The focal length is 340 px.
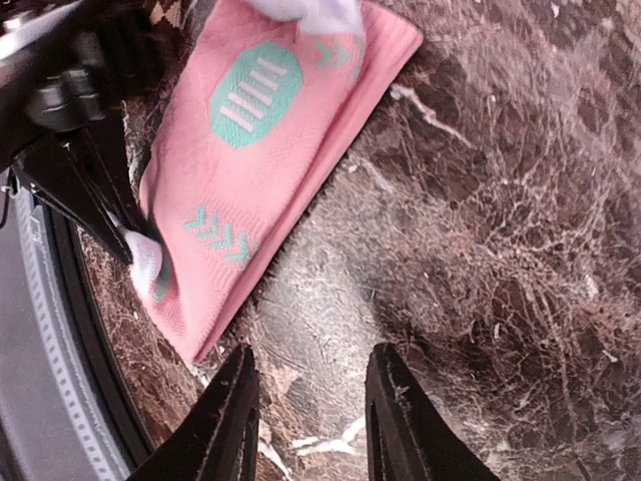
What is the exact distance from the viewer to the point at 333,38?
12.4 centimetres

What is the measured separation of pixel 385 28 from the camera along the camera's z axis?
0.403 ft

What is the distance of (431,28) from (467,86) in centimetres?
3.2

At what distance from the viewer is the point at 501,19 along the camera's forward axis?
108mm

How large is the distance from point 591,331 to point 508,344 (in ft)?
0.11

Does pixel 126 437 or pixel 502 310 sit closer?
pixel 502 310

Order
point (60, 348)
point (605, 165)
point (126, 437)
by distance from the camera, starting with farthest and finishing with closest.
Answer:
1. point (60, 348)
2. point (126, 437)
3. point (605, 165)

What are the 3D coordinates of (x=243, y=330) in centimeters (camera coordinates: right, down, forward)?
(-3.2, 4.2, 15.7)

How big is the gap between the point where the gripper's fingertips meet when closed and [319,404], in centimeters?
7.3

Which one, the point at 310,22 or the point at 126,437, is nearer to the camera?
the point at 310,22

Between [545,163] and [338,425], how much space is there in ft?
0.45

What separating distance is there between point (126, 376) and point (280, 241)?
0.510 feet

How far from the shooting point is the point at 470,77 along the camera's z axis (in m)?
0.12

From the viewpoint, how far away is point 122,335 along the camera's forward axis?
0.20m

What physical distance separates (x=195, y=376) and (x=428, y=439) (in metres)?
0.15

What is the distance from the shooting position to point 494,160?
0.369ft

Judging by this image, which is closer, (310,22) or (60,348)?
(310,22)

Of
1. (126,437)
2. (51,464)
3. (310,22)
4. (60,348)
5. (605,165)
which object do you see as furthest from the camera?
(51,464)

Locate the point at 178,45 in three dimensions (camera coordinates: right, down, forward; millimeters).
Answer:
(-83, -124, 182)

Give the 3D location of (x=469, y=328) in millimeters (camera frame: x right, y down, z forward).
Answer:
(59, 32, 116)

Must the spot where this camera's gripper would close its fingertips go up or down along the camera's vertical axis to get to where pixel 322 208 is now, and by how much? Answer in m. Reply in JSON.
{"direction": "up", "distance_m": 0.043}

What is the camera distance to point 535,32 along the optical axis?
10.2 cm

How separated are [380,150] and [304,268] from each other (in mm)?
57

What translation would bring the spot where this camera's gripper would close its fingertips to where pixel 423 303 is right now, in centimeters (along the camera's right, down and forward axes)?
(4.1, -0.7, 4.3)

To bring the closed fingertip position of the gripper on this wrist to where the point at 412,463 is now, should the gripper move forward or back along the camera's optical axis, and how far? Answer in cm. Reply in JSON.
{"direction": "back", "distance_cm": 3.6}

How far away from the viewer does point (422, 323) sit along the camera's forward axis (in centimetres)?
12.3

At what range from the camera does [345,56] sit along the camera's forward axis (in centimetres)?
12.3
